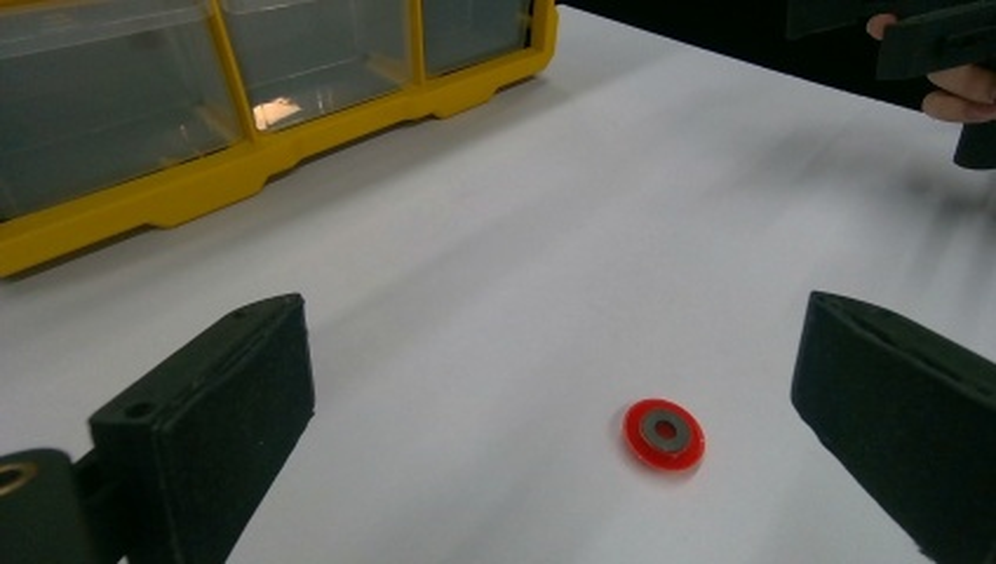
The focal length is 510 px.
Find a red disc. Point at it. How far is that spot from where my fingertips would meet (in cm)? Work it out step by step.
Where the fingertips would meet: at (541, 316), depth ≈ 11.4 cm
Red disc: at (661, 431), depth ≈ 18.8 cm
Ahead = object depth - fingertip depth = 18.8 - 11.4 = 7.4 cm
Right of the fingertips ≈ 5.1 cm
Down from the fingertips ≈ 4.8 cm
Distance = sqrt(ahead^2 + right^2 + down^2) = sqrt(7.4^2 + 5.1^2 + 4.8^2) = 10.2 cm
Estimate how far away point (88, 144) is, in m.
0.232
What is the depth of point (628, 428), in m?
0.188
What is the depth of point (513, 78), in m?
0.402
